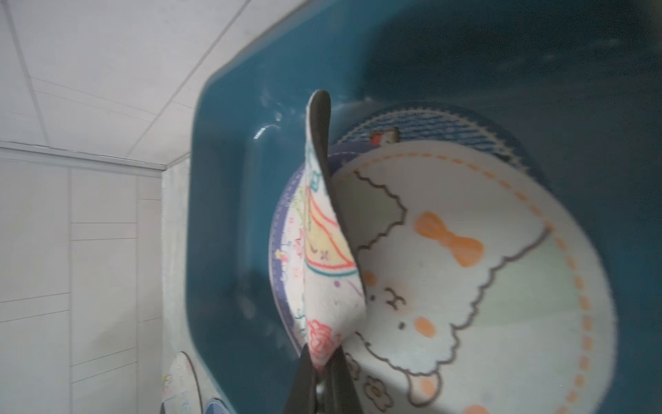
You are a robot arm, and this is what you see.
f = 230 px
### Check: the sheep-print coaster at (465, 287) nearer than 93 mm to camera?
No

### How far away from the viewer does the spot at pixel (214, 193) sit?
I'd estimate 25.4 cm.

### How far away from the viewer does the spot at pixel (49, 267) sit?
It's about 51.8 cm away.

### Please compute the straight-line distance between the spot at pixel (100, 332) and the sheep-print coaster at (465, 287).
Around 81.8 cm, point to point.

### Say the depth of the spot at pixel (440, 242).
Somewhere near 13.0 cm.

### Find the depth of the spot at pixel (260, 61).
I'd estimate 15.7 cm.

